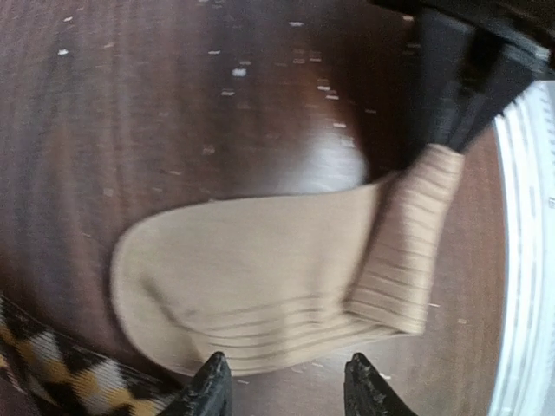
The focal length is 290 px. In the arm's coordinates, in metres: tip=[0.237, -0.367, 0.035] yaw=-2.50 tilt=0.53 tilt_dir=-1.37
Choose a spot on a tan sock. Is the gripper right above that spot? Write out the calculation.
Tan sock: at (247, 279)
Going straight down, the gripper lands at: (272, 339)
Offset right in the image ≈ -0.010 m
Offset up in the image ≈ 0.028 m
Image right, in the arm's axes = (cos(yaw), sin(yaw)) = (cos(-2.50), sin(-2.50)) = (-0.801, -0.598)
Image up, in the arm's axes = (-sin(yaw), cos(yaw)) = (0.598, -0.801)
Move = offset right × image right + offset up × image up = -0.010 × (-0.801, -0.598) + 0.028 × (0.598, -0.801) = (0.025, -0.016) m
New position = tip + move = (0.237, -0.367) + (0.025, -0.016) = (0.262, -0.383) m
Distance to move = √(0.025² + (-0.016)²) = 0.030 m
Lined up (within 0.02 m)? 0.030 ≥ 0.02, so no
